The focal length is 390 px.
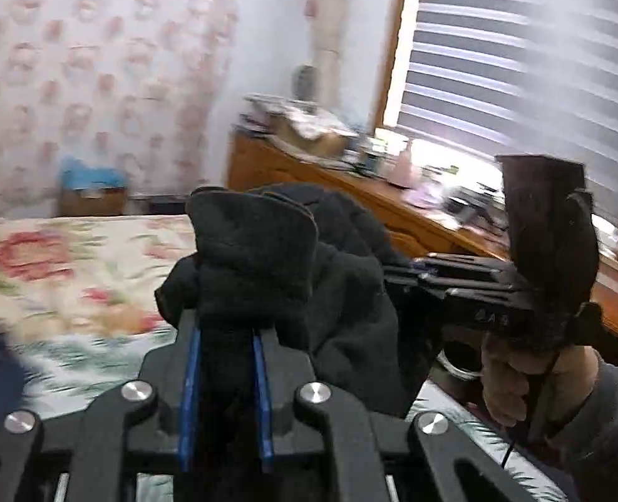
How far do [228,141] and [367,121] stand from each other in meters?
0.88

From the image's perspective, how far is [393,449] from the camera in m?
0.07

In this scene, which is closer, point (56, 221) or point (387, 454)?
point (387, 454)

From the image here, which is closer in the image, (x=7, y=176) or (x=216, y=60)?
(x=7, y=176)

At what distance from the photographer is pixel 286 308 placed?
0.366 ft

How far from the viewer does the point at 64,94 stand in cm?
148.3

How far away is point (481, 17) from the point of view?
5.066 ft

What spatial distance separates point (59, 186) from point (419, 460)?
210.4 cm

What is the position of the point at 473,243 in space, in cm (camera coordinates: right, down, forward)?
(63.1, -1.7, 136.7)

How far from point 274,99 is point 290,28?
0.59 metres

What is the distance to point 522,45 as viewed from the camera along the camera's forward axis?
1.45 m

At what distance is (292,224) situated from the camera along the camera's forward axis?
0.11 meters

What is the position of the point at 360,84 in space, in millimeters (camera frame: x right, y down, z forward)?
(332, -952, 2087)

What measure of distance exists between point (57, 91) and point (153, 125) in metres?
0.57

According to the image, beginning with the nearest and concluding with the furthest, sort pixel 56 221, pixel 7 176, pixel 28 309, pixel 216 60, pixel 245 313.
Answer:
pixel 245 313 → pixel 28 309 → pixel 56 221 → pixel 7 176 → pixel 216 60

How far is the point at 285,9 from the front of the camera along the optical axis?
83.35 inches

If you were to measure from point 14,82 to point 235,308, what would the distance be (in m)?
1.94

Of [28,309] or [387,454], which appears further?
[28,309]

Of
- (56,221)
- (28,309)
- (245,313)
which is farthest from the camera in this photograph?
(56,221)

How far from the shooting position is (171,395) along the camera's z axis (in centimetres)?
7.7

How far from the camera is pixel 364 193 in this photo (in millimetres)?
1676

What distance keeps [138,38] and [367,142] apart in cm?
135.0

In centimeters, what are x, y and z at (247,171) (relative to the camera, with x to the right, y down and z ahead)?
(-36.5, -47.7, 225.9)
